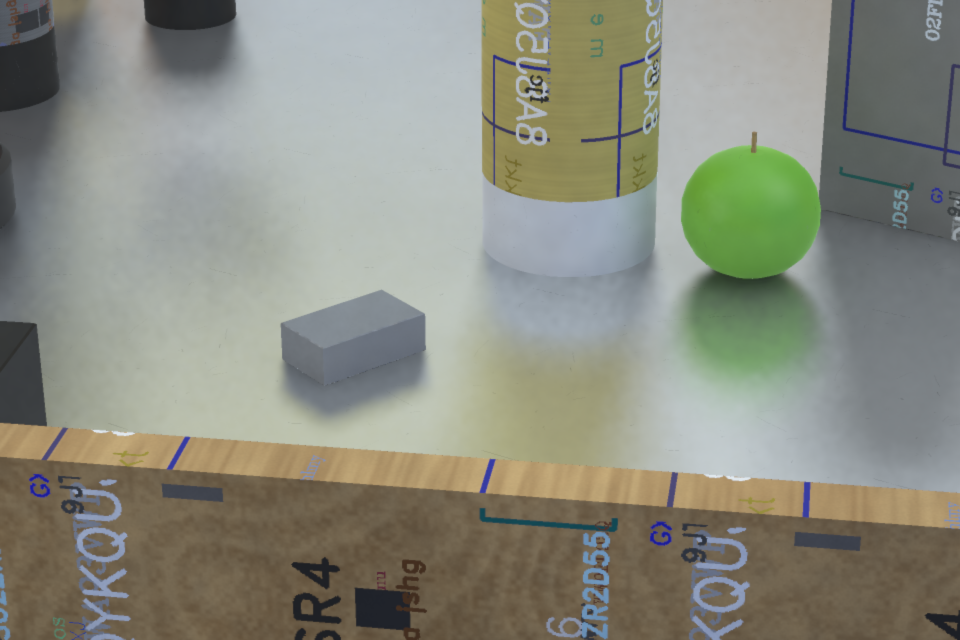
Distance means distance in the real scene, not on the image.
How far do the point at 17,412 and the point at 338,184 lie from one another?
386 mm

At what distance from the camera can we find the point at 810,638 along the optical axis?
642mm

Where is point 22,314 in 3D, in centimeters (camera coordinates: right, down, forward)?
(-21.8, -0.3, 106.2)

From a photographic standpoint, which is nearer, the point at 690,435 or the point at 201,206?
the point at 690,435

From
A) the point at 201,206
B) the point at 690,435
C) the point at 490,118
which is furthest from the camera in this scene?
the point at 201,206

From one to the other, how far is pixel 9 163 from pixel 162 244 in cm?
9.3

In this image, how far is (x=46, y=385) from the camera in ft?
3.269

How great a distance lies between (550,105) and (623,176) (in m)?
0.053

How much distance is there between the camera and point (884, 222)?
1.153m

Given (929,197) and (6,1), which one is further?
(6,1)

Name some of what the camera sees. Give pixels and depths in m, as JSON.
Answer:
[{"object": "block", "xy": [353, 337], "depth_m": 0.995}]

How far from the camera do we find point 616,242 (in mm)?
1096

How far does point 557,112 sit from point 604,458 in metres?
0.202

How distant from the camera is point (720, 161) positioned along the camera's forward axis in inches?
42.32

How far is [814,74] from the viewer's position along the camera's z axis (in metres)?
1.362

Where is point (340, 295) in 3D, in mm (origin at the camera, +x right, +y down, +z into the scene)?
(-68, -12, 1080)

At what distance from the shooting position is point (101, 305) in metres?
1.071

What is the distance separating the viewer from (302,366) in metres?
1.005
